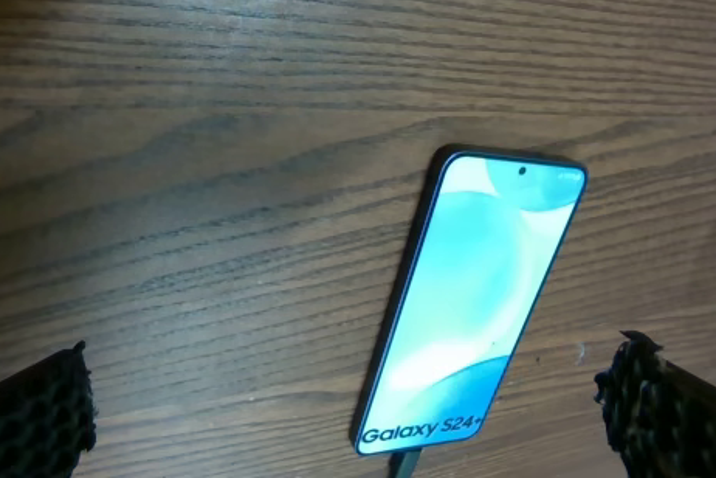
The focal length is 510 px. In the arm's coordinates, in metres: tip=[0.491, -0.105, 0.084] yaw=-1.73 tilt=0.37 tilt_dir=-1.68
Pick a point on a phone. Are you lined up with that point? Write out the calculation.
Phone: pixel (499, 199)
Going straight down, the gripper lands at: (237, 193)
Gap right in the image ≈ 0.104 m
Gap up in the image ≈ -0.014 m
Image right, in the arm's axes = (cos(yaw), sin(yaw)) = (cos(-1.73), sin(-1.73)) = (-0.159, -0.987)
Image up, in the arm's axes = (-sin(yaw), cos(yaw)) = (0.987, -0.159)
Move = gap right × image right + gap up × image up = 0.104 × (-0.159, -0.987) + (-0.014) × (0.987, -0.159) = (-0.030, -0.100) m
Goal = tip + move = (0.491, -0.105) + (-0.030, -0.100) = (0.461, -0.205) m
Length of the move = √((-0.030)² + (-0.100)²) = 0.104 m
Lined up (within 0.02 m)? 0.104 ≥ 0.02, so no
